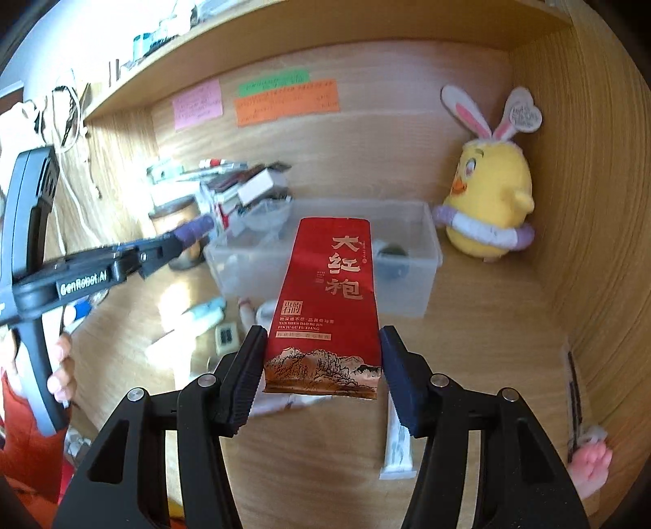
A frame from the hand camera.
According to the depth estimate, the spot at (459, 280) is 29.3 centimeters from the camera.
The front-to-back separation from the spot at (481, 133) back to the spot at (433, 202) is 13.6 centimeters.
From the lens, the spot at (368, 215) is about 35.9 centimeters away.
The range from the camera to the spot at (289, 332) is 11.8 centimeters.
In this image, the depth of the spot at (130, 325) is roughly 28.4 centimeters.
